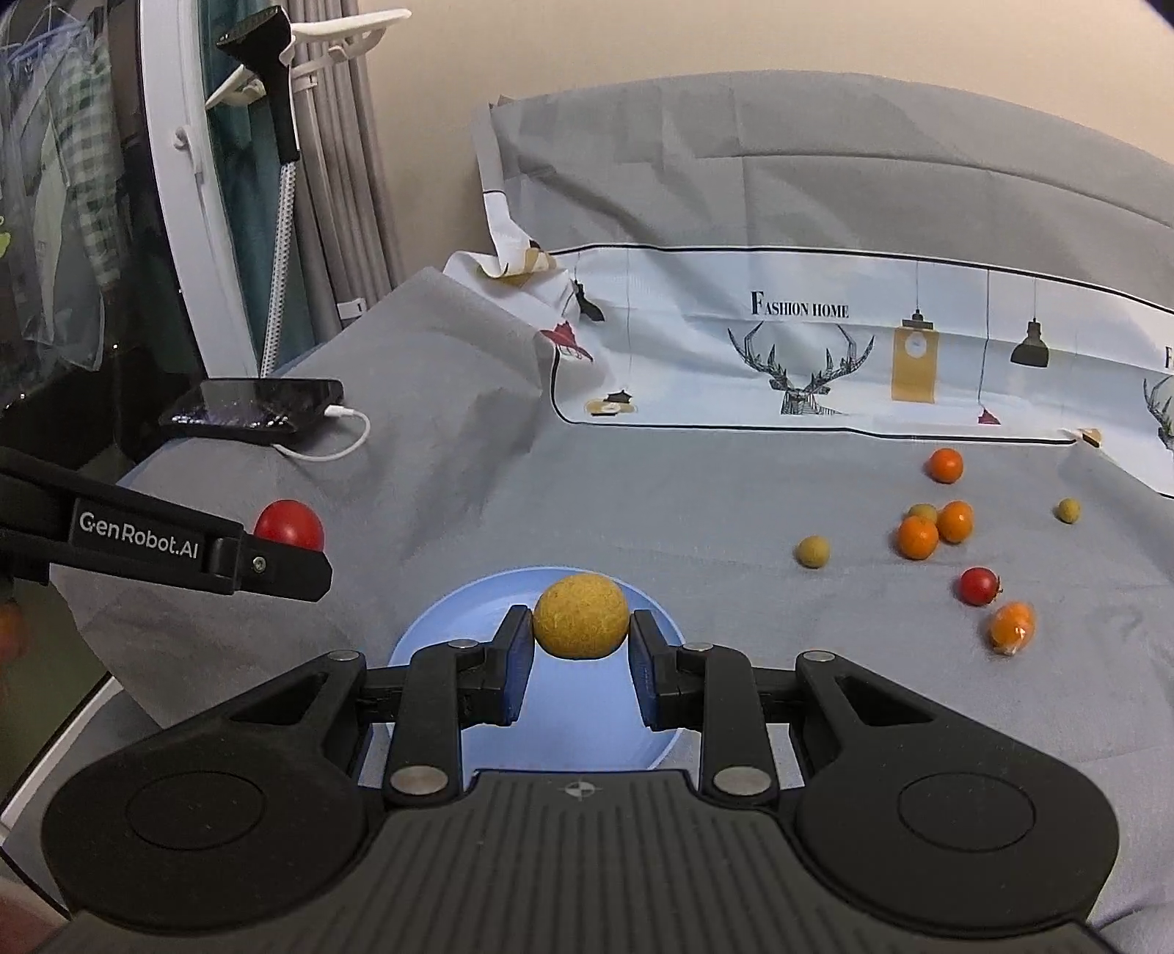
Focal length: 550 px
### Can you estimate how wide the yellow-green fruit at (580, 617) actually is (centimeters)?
Something like 2.4 cm.

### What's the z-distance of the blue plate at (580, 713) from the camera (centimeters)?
Its depth is about 33.0 cm.

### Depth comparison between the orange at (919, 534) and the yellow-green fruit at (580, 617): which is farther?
The orange is the more distant one.

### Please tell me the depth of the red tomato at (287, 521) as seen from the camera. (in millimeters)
186 mm, roughly.

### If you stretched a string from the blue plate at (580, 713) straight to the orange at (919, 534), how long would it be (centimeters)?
Straight line: 31.7 cm.

